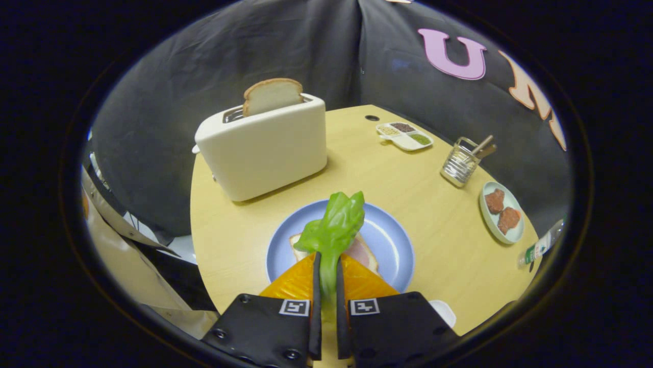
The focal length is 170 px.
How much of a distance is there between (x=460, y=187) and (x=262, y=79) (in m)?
0.803

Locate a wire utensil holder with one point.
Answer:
[460, 163]

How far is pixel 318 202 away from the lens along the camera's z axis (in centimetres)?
25.2

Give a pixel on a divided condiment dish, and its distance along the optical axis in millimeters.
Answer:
(405, 134), 445 millimeters

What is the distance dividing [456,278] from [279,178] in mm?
381

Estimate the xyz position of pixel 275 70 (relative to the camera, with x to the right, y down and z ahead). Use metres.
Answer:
(-0.227, -0.567, 0.487)

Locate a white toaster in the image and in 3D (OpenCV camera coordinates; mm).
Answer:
(265, 148), at (-95, -70, 224)

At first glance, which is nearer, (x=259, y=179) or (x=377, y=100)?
(x=259, y=179)

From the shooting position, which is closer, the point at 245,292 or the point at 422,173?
the point at 245,292

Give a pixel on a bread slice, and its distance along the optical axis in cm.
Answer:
(272, 96), 18.6 cm

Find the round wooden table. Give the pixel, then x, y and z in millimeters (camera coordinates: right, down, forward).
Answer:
(428, 204), at (198, 33, 296)

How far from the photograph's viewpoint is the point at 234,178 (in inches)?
9.04

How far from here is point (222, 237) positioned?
0.239 metres

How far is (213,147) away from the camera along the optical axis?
0.175 metres

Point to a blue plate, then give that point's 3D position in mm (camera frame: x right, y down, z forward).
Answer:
(390, 246), at (90, 95, 227)

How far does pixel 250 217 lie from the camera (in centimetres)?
27.0

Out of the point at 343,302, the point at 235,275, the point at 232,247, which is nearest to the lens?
the point at 343,302

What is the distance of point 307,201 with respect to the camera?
0.299 metres

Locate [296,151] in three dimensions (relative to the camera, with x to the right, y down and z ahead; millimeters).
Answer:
(-56, -73, 260)

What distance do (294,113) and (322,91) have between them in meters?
0.616

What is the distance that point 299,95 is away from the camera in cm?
20.9

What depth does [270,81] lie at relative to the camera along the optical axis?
165 millimetres

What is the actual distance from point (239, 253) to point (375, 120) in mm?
606
